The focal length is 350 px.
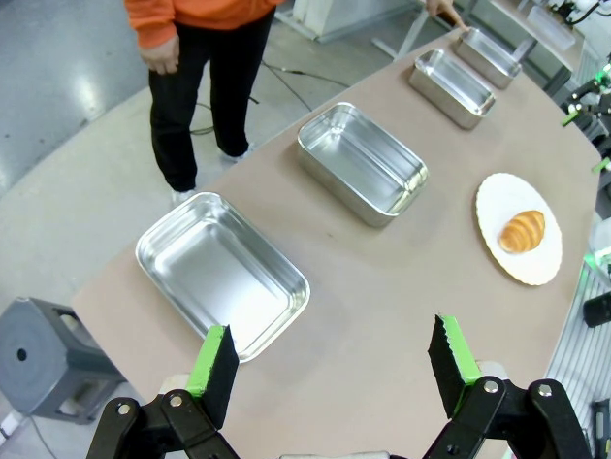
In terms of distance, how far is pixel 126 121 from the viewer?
1527mm

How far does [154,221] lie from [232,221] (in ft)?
3.554

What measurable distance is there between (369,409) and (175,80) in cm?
89.3

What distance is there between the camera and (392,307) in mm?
457

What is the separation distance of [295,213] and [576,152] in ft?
2.740

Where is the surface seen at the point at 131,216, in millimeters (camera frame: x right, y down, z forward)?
(-727, -55, 1349)

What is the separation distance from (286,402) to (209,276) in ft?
0.588

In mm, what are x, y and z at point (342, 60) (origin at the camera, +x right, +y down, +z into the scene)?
(231, -1050, 2012)

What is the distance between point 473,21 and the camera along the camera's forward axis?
273.9 centimetres

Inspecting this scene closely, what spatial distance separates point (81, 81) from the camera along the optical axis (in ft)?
5.173

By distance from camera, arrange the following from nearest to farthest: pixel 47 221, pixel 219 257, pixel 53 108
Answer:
pixel 219 257
pixel 47 221
pixel 53 108

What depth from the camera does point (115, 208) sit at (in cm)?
134.6

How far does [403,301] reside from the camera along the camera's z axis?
0.464 metres

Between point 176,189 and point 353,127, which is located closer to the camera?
point 353,127

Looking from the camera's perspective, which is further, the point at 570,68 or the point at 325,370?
the point at 570,68

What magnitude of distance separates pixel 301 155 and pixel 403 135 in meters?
0.223

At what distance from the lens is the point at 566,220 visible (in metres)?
0.626

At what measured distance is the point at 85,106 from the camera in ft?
4.976

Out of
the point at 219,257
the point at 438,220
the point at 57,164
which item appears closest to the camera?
the point at 219,257

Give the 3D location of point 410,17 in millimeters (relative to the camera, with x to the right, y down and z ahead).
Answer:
(873, -1768, 2482)

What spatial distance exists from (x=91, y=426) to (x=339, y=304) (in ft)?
3.866

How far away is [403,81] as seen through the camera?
66.9 cm

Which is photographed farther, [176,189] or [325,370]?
[176,189]
